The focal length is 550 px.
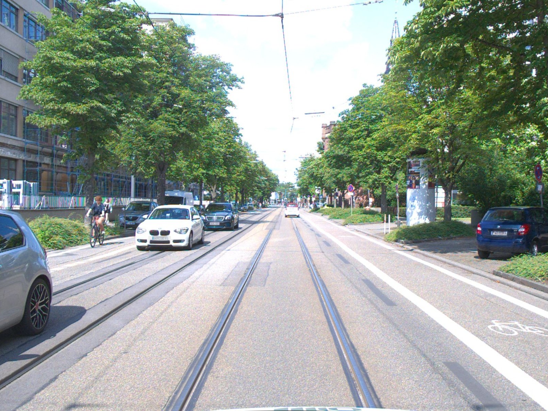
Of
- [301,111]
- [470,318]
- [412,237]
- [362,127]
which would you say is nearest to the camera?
[470,318]

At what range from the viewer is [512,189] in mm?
28621

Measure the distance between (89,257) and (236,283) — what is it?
744 centimetres

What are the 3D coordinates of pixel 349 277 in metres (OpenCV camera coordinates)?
(1.58, 1.43, 11.55)

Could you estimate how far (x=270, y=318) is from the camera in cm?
739

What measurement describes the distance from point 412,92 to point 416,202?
5669 millimetres

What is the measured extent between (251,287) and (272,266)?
11.3 ft

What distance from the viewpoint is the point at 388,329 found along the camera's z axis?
6.64 m

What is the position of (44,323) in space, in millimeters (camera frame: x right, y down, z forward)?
(-2667, 1299, 6492)

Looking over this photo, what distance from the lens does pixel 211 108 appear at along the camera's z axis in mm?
34938

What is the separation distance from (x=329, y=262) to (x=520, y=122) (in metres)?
8.40

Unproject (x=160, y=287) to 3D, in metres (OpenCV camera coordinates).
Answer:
(-2.06, 1.41, 10.08)

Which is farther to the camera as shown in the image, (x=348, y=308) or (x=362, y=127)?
(x=362, y=127)

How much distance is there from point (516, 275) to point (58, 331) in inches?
353

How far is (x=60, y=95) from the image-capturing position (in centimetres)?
2219

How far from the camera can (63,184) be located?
55.3 m

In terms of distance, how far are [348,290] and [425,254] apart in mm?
8930

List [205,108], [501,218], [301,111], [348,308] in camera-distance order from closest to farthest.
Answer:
[348,308]
[501,218]
[205,108]
[301,111]

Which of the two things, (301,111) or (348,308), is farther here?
(301,111)

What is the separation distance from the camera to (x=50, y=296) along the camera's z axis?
670 cm

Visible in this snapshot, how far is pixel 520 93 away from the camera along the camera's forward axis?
18.0m

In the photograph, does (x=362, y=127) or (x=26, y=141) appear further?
(x=26, y=141)

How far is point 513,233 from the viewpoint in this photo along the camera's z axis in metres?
15.2
